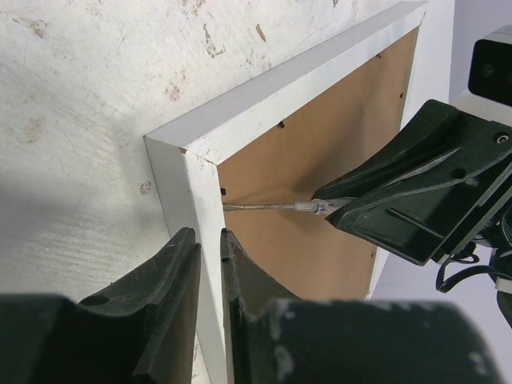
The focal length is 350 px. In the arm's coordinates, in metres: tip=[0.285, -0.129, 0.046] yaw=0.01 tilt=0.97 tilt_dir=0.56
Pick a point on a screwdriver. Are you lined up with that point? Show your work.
Screwdriver: at (322, 207)
Going straight down, the gripper lands at: (150, 210)
Error right in the picture ~ 0.098 m
Error up in the picture ~ -0.021 m
Picture right, in the arm's axes = (cos(yaw), sin(yaw)) = (cos(0.01), sin(0.01)) = (1.000, 0.010)
Picture up, in the arm's axes = (-sin(yaw), cos(yaw)) = (-0.010, 1.000)
Move = error right * picture right + error up * picture up = 0.098 * (1.000, 0.010) + (-0.021) * (-0.010, 1.000) = (0.098, -0.020) m
New position = tip + move = (0.285, -0.129) + (0.098, -0.020) = (0.383, -0.149) m
Length of the move = sqrt(0.098**2 + (-0.020)**2) = 0.100 m
Lined up (within 0.02 m)? 0.100 >= 0.02, so no
